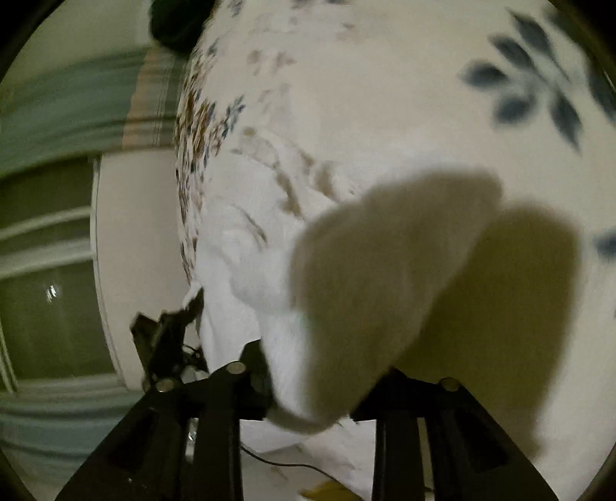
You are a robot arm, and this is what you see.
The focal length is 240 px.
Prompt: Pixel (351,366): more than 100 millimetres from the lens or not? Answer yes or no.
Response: no

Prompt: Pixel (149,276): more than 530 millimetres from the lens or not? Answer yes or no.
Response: yes

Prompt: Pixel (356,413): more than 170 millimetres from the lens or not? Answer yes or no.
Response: no

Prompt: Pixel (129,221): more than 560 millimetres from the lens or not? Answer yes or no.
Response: yes

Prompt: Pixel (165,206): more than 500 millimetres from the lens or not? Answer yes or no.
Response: yes

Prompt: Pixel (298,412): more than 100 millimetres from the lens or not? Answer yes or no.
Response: no

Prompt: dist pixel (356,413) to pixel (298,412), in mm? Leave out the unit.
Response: 21

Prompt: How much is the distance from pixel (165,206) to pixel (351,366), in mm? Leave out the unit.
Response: 1279

